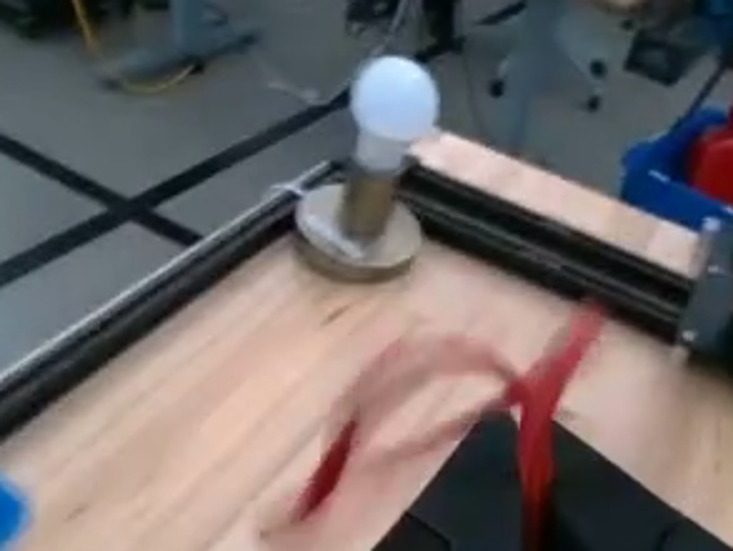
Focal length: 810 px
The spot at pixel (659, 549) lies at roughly 6.5 cm from the camera.
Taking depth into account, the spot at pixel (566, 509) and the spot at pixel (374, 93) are 50.0 cm apart.
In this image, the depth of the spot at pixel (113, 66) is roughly 278.8 cm.
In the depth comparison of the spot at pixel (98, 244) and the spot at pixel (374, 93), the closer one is the spot at pixel (374, 93).
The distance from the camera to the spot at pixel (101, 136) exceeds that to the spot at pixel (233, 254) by 185.0 cm.
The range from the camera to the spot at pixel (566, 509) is 7.5 cm.
